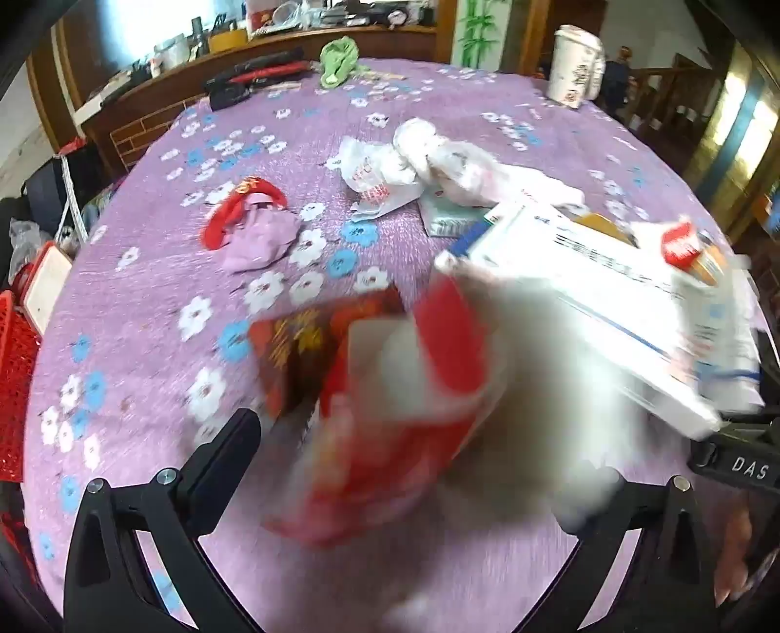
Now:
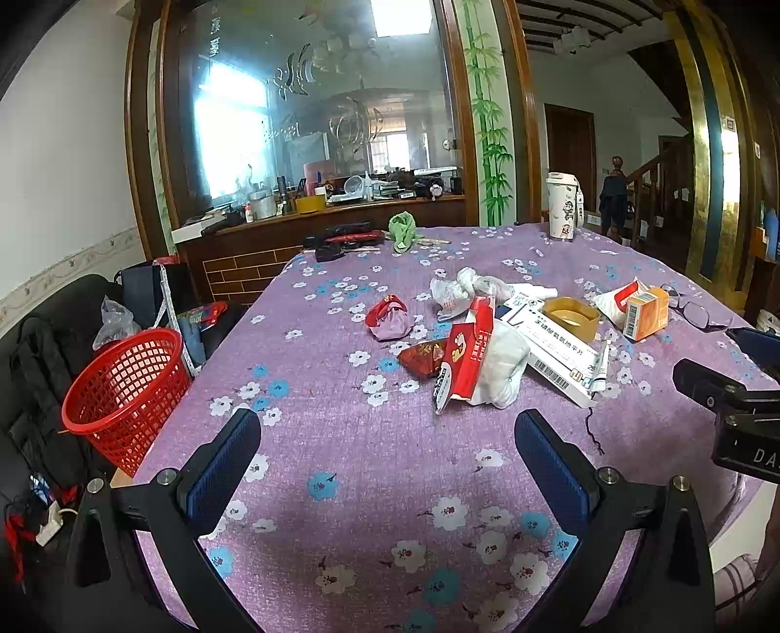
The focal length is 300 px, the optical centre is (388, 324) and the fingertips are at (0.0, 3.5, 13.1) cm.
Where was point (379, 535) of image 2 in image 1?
out of view
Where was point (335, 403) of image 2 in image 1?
[152, 438]
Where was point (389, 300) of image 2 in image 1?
[249, 190]
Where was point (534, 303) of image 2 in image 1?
[553, 222]
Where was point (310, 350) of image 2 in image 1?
[135, 295]
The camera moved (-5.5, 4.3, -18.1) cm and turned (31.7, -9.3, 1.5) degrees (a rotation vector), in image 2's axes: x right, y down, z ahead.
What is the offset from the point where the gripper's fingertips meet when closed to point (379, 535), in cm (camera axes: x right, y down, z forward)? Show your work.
In image 1: out of view, so can't triangulate
Estimated depth ≈ 14.5 cm
Right of the camera ≈ -0.5 cm
Down from the camera ≈ 12.5 cm
Offset = (right, down, depth) − fingertips = (-0.5, 12.5, 14.5) − (0.0, 3.5, 13.1) = (-0.5, 9.0, 1.4) cm
Between the fingers? no
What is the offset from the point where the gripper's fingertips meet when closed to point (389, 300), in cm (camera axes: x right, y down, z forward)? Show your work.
In image 1: (249, 190)
Lens distortion: too large to triangulate
Estimated depth ≈ 35.1 cm
Right of the camera = (x − centre x) × depth / focal length = (389 − 388) × 35.1 / 300 = 0.1 cm
Down from the camera = (y − centre y) × depth / focal length = (300 − 324) × 35.1 / 300 = -2.8 cm
Offset = (right, down, depth) − fingertips = (0.1, -2.8, 35.1) − (0.0, 3.5, 13.1) = (0.1, -6.3, 22.0) cm
Between the fingers? no
